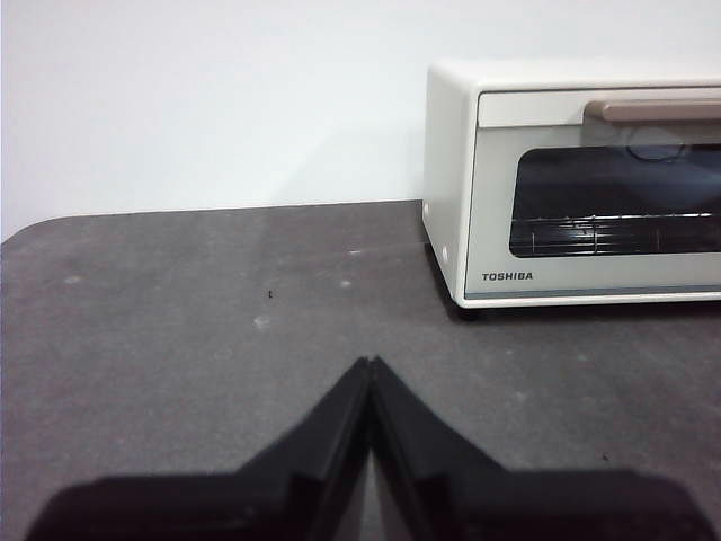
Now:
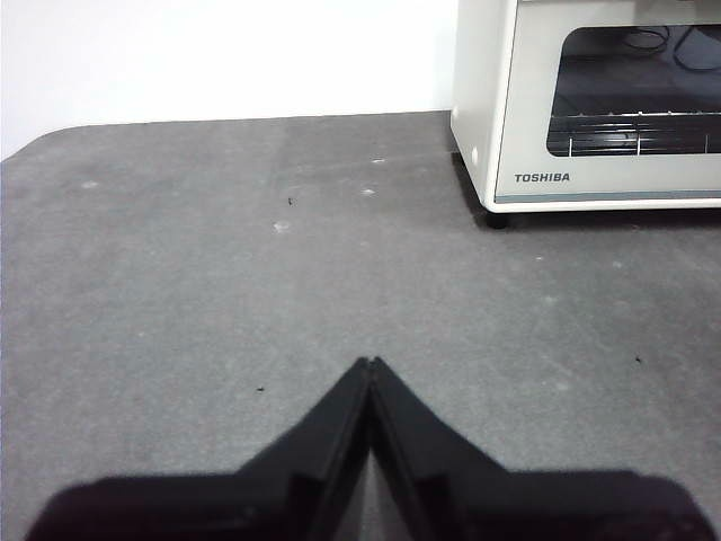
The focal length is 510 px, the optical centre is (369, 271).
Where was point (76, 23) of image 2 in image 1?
[65, 122]
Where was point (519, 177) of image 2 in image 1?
[486, 276]
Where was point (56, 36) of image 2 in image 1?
[46, 134]
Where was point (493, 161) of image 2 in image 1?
[462, 263]
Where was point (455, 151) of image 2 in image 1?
[427, 242]
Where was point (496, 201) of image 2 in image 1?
[466, 297]
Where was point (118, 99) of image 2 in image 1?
[104, 192]
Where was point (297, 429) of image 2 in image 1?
on the gripper
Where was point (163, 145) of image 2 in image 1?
[147, 237]
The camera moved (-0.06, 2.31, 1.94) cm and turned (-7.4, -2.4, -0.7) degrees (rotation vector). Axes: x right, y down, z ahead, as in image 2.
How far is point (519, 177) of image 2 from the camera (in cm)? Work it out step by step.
Match in image 1: (486, 276)
Lens distortion: small
Without the rotation = (486, 276) rotated by (7.4, 2.4, 0.7) degrees = (510, 211)
Parallax in y = 211 - 177 = 34 px
Pixels from centre = 211 - 271 = -60 px
Depth = (focal length * move down - pixels from centre * move ahead) / parallax = (510 * 2.31 - (-60) * 1.94) / 34 = (1178.1 - (-116.4)) / 34 = 1294.5 / 34 = 38.1 cm
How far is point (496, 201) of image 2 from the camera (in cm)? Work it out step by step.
Match in image 1: (466, 297)
Lens distortion: small
Without the rotation = (466, 297) rotated by (7.4, 2.4, 0.7) degrees = (489, 232)
Parallax in y = 232 - 201 = 31 px
Pixels from centre = 232 - 271 = -39 px
Depth = (focal length * move down - pixels from centre * move ahead) / parallax = (510 * 2.31 - (-39) * 1.94) / 31 = (1178.1 - (-75.66)) / 31 = 1253.76 / 31 = 40.4 cm
